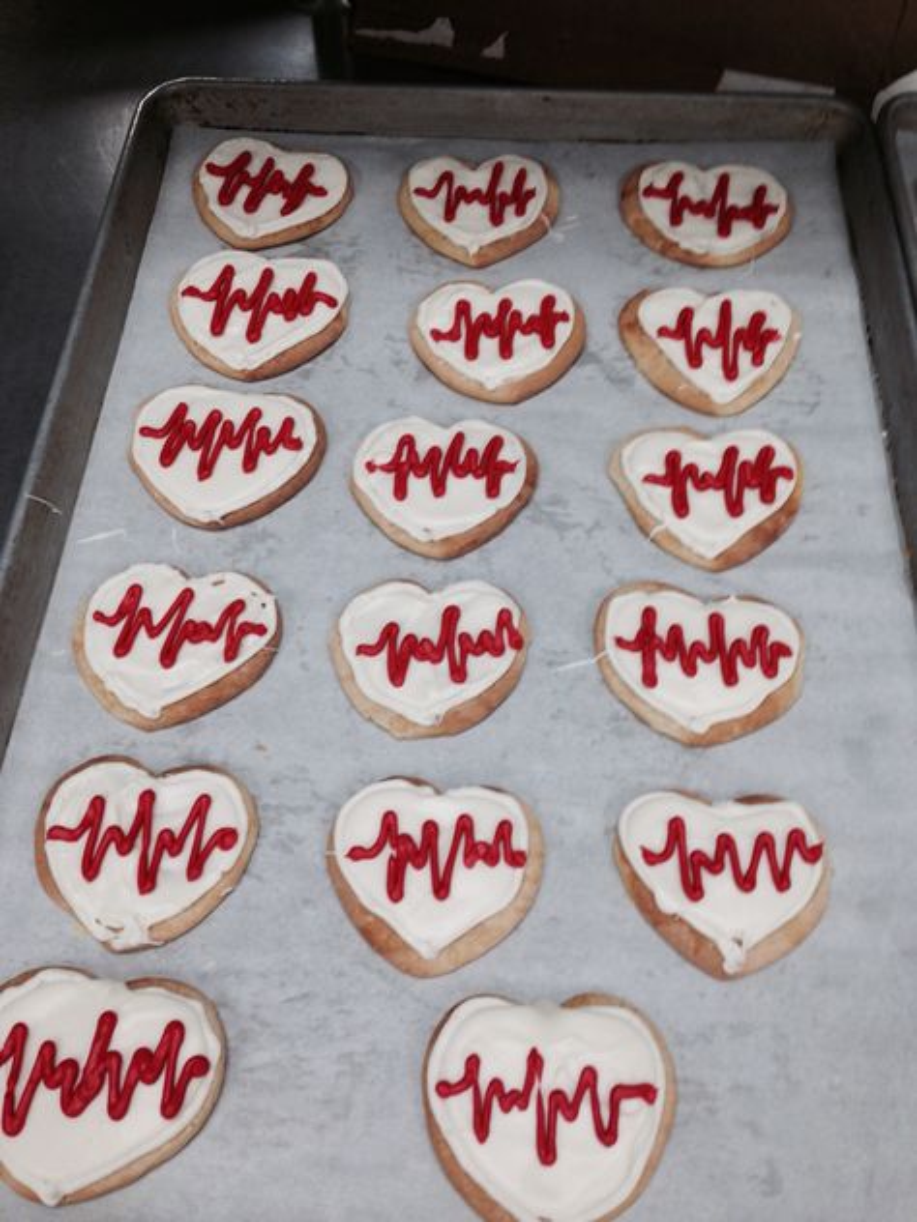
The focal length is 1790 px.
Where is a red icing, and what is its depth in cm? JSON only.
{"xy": [544, 1103], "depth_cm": 60.5}
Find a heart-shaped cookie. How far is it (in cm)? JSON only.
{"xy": [142, 847], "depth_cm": 64.8}
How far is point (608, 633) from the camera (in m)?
0.69
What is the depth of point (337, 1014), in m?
0.62
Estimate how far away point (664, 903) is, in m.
0.64
